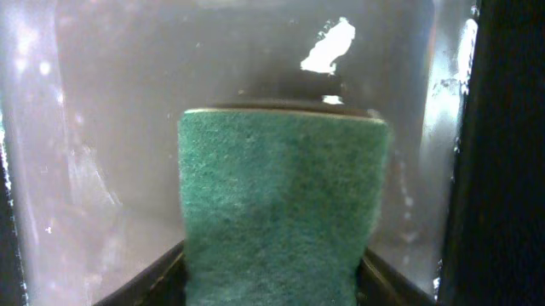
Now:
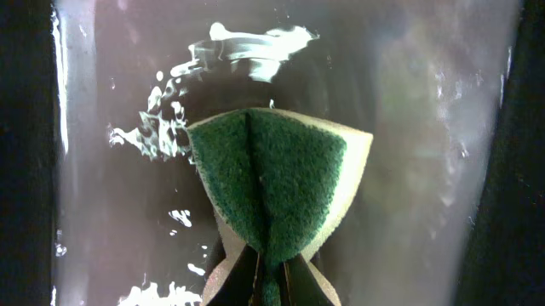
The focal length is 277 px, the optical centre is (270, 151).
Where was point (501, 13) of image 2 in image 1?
[448, 12]
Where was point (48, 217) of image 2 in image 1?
[16, 258]
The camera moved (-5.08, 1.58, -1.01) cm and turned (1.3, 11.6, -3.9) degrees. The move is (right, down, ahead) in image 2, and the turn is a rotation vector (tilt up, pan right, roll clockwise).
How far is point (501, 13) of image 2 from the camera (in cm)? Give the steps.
Same point in image 1: (448, 12)
Lens distortion: small
With the camera's turn undone = (448, 12) rotated by (-1.3, -11.6, 3.9) degrees = (383, 42)
Parallax in x = 383 - 501 = -118 px
Pixels from centre = 383 - 270 = 113 px
Depth = (focal length * move right - pixels from centre * move ahead) / parallax = (277 * (-5.08) - 113 * (-1.01)) / (-118) = (-1407.16 - (-114.13)) / (-118) = -1293.03 / (-118) = 11.0 cm
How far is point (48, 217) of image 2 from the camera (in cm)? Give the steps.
Same point in image 1: (16, 258)
Lens distortion: small
With the camera's turn undone = (16, 258) rotated by (-1.3, -11.6, 3.9) degrees = (-127, 270)
Parallax in x = -127 - 48 = -175 px
Pixels from centre = -127 - 270 = -397 px
Depth = (focal length * move right - pixels from centre * move ahead) / parallax = (277 * (-5.08) - (-397) * (-1.01)) / (-175) = (-1407.16 - 400.97) / (-175) = -1808.13 / (-175) = 10.3 cm
